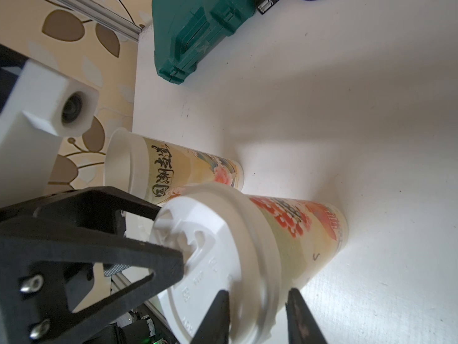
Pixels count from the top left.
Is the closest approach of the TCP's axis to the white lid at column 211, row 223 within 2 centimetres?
No.

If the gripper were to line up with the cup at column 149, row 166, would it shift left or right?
Left.

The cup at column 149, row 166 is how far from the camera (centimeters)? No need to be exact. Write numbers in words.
Twenty-two centimetres.

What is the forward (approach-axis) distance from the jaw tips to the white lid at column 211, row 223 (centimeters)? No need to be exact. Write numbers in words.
Three centimetres.

